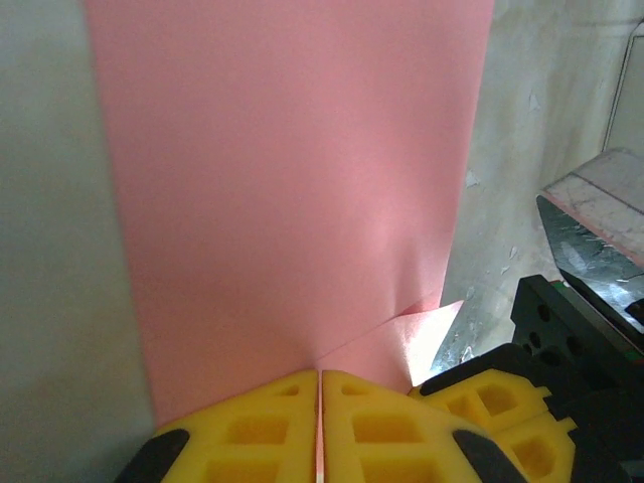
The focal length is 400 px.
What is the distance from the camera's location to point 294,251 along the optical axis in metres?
0.08

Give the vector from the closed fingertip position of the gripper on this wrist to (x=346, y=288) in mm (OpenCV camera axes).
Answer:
(7, -24, 1)

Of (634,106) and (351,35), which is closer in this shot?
(351,35)

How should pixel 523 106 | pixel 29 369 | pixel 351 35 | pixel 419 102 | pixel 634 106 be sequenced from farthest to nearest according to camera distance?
pixel 634 106 → pixel 523 106 → pixel 419 102 → pixel 351 35 → pixel 29 369

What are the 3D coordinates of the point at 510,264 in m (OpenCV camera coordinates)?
(0.097, 0.010, 0.196)

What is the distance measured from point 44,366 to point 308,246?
4.8 cm

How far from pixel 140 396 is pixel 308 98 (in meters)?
0.06

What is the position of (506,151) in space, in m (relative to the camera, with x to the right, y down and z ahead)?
(0.071, -0.035, 0.146)

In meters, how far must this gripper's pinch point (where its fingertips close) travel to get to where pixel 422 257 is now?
0.05

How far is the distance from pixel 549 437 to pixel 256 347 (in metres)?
0.09

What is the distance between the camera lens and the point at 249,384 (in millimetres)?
80

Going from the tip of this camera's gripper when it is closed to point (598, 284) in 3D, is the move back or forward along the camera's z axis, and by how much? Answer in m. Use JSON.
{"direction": "forward", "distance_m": 0.020}

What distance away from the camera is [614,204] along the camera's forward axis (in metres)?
0.09

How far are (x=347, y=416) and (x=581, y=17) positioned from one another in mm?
189

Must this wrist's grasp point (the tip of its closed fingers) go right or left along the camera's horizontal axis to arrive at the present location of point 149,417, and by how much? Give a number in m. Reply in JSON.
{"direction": "left", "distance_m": 0.028}

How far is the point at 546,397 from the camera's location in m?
0.12

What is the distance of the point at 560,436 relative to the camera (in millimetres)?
110

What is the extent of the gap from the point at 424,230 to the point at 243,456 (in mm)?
80

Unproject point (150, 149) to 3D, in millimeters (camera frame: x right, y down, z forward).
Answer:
(-22, -13, 52)

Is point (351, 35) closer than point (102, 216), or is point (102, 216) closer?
point (102, 216)

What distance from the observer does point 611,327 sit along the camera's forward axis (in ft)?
0.44

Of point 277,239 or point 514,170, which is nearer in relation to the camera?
point 277,239

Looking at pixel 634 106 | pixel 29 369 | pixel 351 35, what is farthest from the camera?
pixel 634 106

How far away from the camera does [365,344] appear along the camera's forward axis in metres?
0.11

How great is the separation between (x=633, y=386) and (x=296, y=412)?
0.11 m

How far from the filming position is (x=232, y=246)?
0.07 m

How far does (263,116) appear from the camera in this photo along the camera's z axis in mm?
63
